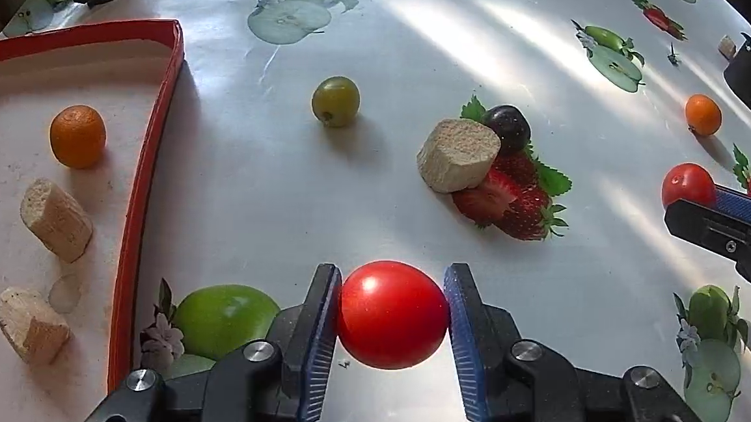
<question>Need the closer of the beige chunk at pixel (456, 157) and the green fruit at pixel (217, 318) to the camera.</question>
<answer>That would be the green fruit.</answer>
<question>Give an estimate of the distance between the beige chunk at pixel (456, 157) and the green fruit at pixel (217, 318). Measure in cm. No need to be exact.</question>
<answer>About 13 cm.</answer>
<question>In this image, is the beige chunk at pixel (456, 157) narrower than 1 cm? Write 1 for yes and 0 for no.</question>
<answer>0</answer>
<question>Camera-to-red tomato at pixel (391, 324) range? Measure in cm. No need to be exact.</question>
<answer>Approximately 10 cm.</answer>
